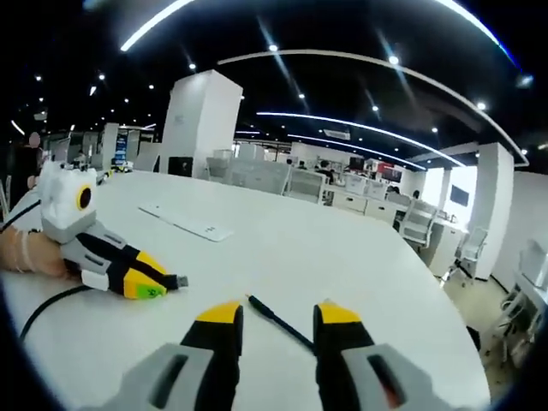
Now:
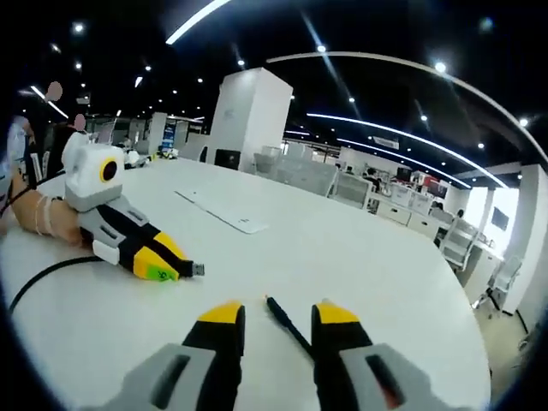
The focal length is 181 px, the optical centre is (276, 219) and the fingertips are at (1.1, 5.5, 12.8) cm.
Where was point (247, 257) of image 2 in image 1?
[221, 263]
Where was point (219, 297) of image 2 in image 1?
[206, 303]
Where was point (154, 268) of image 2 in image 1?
[143, 287]
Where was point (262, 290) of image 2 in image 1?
[243, 291]
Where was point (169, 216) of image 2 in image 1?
[138, 233]
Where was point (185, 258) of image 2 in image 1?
[167, 273]
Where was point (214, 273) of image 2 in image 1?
[196, 282]
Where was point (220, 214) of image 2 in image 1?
[186, 226]
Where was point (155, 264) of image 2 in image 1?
[143, 283]
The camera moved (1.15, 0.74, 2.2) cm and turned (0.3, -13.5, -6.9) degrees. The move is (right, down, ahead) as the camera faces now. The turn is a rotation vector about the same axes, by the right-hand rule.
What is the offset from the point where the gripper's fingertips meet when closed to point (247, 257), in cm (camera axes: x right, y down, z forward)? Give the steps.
Match in image 1: (221, 263)
Lens distortion: too large to triangulate
Depth ≈ 23.0 cm
Right of the camera ≈ -3.7 cm
Down from the camera ≈ 5.0 cm
Offset = (right, down, depth) − fingertips = (-3.7, 5.0, 23.0) − (1.1, 5.5, 12.8) = (-4.8, -0.5, 10.2) cm
Would closing now pinch that exact spot? no
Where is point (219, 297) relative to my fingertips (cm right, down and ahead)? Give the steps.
Match in image 1: (206, 303)
Lens distortion: too large to triangulate
Depth ≈ 15.2 cm
Right of the camera ≈ -5.3 cm
Down from the camera ≈ 7.3 cm
Offset = (right, down, depth) − fingertips = (-5.3, 7.3, 15.2) − (1.1, 5.5, 12.8) = (-6.4, 1.8, 2.4) cm
Would closing now pinch that exact spot? no
